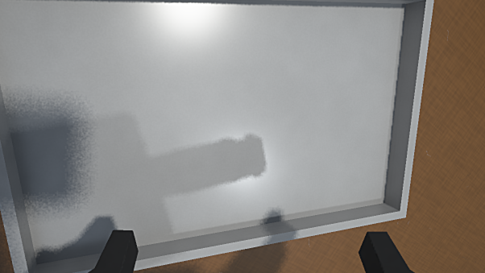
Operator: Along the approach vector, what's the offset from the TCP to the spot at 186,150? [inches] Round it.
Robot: ~2 inches
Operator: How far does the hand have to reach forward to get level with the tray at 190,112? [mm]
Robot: ~61 millimetres
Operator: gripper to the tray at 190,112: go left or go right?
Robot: Left
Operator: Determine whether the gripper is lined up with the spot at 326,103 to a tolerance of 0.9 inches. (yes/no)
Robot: No
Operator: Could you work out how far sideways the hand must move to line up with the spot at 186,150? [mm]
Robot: 30 millimetres to the left
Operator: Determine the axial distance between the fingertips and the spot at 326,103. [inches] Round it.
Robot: ~3 inches
